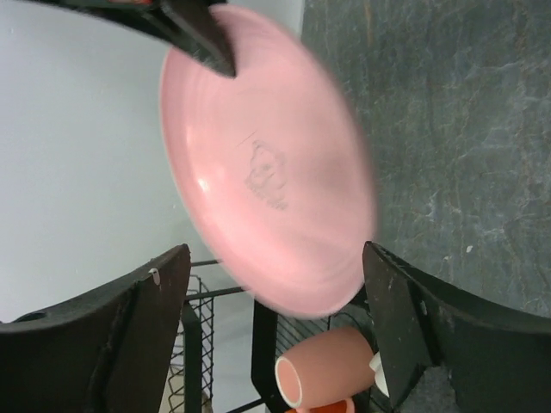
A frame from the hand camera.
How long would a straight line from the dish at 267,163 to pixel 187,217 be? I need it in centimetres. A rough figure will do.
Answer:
Approx. 38 cm.
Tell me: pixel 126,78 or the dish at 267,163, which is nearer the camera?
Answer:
The dish at 267,163.
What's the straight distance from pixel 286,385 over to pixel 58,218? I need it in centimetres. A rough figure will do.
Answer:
Approx. 40 cm.
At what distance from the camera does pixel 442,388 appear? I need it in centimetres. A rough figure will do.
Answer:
Approx. 8 cm.
